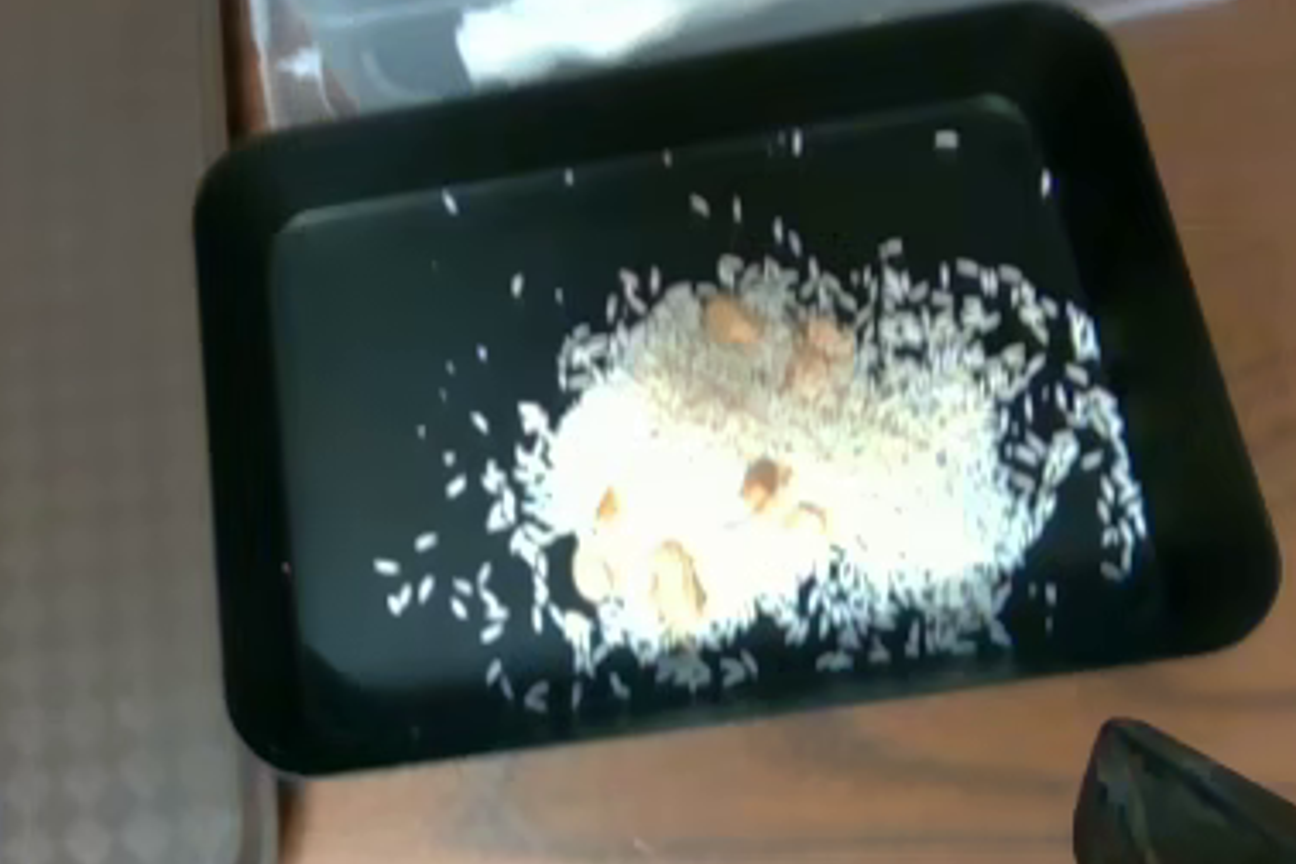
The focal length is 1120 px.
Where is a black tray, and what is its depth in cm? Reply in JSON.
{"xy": [354, 279], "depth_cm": 35.9}
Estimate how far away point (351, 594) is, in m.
0.335
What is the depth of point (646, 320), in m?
0.344
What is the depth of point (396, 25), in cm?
34.7
